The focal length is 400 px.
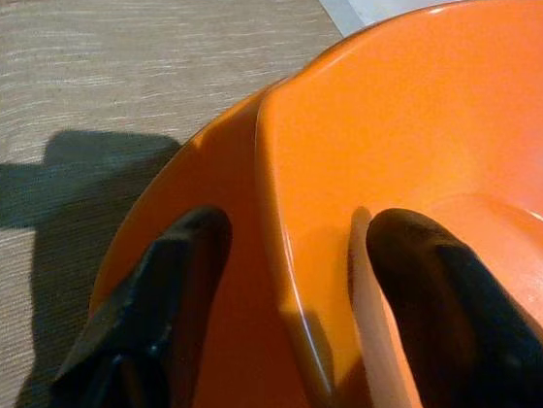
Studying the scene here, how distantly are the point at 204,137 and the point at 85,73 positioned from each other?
71 mm

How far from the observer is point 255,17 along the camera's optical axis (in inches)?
8.19

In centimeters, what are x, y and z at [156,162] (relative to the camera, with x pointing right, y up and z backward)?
(-4.4, 1.6, -15.0)

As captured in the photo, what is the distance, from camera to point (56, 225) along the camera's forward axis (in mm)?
133

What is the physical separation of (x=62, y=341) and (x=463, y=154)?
0.146 metres

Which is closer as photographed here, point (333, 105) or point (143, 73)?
point (333, 105)

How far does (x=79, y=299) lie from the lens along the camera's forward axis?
0.402ft

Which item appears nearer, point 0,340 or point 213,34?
point 0,340

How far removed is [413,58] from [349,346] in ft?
0.285

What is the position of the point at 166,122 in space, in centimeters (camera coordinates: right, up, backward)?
(-4.3, 3.3, -15.9)

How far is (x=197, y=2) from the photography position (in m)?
0.203

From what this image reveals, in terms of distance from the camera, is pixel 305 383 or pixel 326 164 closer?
pixel 305 383

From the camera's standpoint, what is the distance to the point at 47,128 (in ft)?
0.486

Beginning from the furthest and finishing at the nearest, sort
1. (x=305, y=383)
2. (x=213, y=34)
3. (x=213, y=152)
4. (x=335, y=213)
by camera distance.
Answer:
(x=213, y=34) → (x=213, y=152) → (x=335, y=213) → (x=305, y=383)

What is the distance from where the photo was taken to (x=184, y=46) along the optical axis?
0.184 m

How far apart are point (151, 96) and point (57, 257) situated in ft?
0.245

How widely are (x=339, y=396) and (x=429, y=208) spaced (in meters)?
0.089

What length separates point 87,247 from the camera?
0.427 ft

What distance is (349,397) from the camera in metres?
0.075

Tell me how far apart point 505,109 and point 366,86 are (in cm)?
6.7

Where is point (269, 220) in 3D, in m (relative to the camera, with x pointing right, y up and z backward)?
(-0.001, -0.003, -0.087)

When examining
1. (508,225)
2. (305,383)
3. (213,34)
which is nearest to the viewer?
(305,383)

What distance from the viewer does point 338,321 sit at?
0.274 feet
